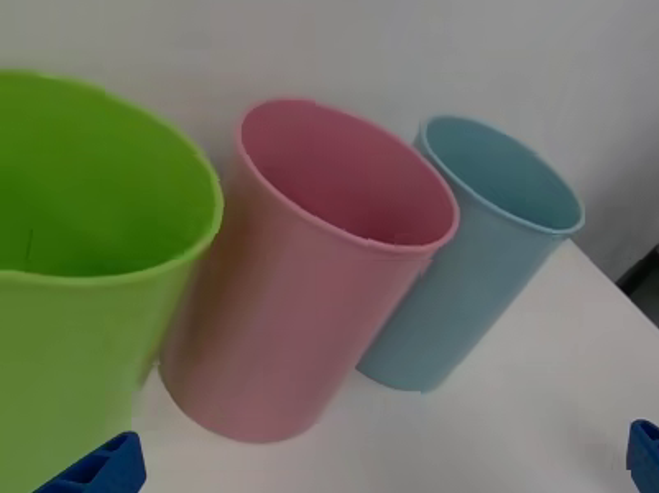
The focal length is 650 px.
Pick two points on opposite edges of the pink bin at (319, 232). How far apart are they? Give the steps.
True size: about 26.1 cm
Edges: (257, 441), (367, 122)
Size in the image = sqrt((367 - 257)^2 + (441 - 122)^2) = 337 px
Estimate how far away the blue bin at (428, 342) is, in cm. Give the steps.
True size: about 23.0 cm
Edges: (451, 371), (511, 137)
Size in the image = sqrt((511 - 451)^2 + (371 - 137)^2) = 242 px
Distance from the camera = focal length * true size / size in the image = 650 * 23.0 / 242 = 61.8 cm
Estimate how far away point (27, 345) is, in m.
0.271
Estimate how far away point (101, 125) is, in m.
0.387
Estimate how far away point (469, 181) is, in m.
0.631
